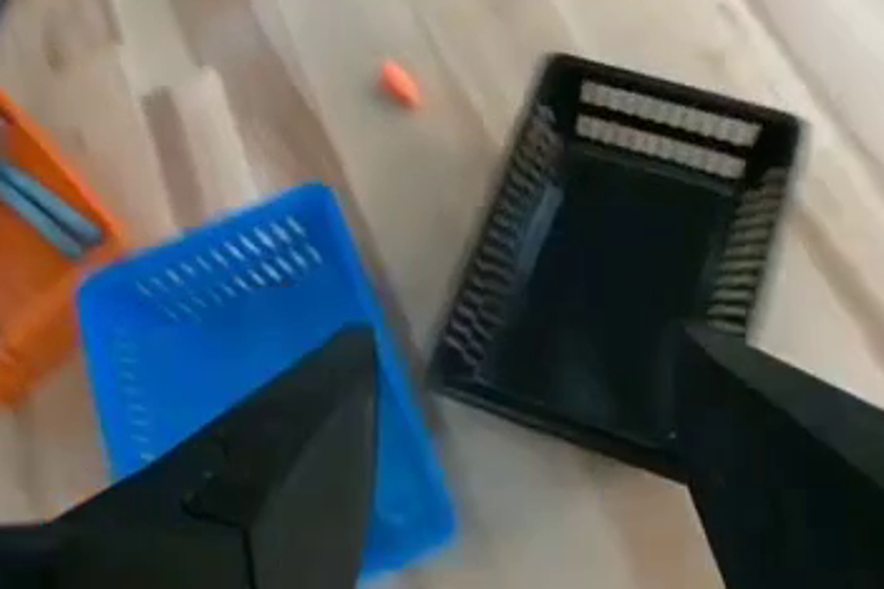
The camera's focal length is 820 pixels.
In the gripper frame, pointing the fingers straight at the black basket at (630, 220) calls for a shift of 6.9 centimeters to the right and 8.0 centimeters down.
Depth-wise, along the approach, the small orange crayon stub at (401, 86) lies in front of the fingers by 31.5 centimeters.
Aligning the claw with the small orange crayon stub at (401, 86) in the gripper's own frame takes 4.0 centimeters to the left and 2.9 centimeters down.
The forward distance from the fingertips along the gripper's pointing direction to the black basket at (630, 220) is 25.9 centimeters.
